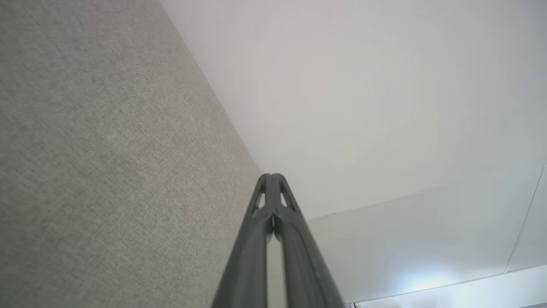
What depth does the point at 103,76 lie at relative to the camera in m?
0.187

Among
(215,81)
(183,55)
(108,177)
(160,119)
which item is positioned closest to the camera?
(108,177)

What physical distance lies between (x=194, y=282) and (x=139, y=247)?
0.242 feet

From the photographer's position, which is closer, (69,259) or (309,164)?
(69,259)

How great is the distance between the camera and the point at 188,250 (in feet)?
0.691

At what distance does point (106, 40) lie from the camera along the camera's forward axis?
20.4 cm

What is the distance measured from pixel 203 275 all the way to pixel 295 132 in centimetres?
51.0

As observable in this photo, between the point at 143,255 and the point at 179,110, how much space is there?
0.576ft

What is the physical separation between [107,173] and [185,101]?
162 millimetres

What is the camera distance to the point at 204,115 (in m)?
0.338

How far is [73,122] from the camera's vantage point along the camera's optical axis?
0.494 ft

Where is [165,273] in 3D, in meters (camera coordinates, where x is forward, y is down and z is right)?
(0.180, 0.113, -0.096)

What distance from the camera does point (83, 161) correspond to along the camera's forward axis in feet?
0.489

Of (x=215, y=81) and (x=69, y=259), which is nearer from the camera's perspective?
(x=69, y=259)

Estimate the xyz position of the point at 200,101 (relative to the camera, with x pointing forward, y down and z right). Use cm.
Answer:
(34.3, -7.2, -12.1)

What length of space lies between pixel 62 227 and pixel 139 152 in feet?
0.273

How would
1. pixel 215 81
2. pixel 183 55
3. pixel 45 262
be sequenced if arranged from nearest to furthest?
1. pixel 45 262
2. pixel 183 55
3. pixel 215 81

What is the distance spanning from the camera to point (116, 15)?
230 mm

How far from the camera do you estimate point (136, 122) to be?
8.05 inches

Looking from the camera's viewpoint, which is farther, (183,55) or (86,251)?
(183,55)

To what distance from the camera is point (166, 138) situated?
0.236 m

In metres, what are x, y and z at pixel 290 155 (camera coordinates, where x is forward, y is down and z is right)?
(0.726, 0.034, 0.057)

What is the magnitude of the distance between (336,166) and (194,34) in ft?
1.927
